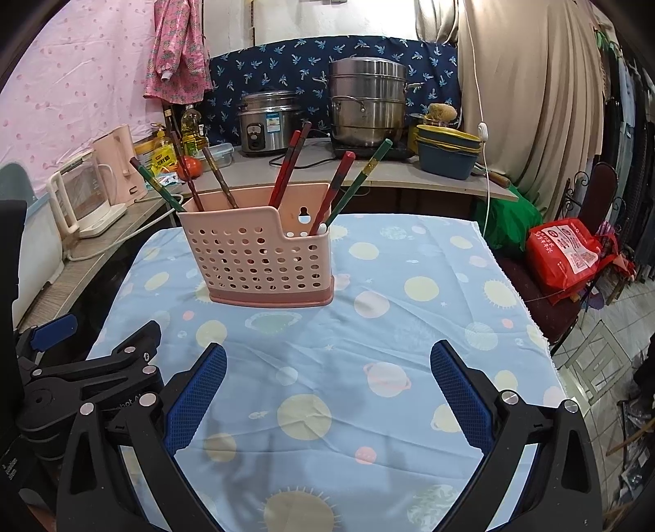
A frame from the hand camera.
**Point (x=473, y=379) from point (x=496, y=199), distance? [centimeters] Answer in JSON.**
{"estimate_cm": 92.3}

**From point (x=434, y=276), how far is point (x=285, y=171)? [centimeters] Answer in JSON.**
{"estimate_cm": 26.8}

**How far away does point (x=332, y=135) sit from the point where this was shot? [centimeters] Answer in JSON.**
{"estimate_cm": 86.3}

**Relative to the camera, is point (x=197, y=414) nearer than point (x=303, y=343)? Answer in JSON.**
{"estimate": true}

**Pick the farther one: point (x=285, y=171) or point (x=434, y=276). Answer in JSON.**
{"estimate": "point (x=434, y=276)"}

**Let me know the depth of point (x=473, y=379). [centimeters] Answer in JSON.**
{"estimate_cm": 7.8}

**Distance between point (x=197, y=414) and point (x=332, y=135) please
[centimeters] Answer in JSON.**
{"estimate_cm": 98.2}

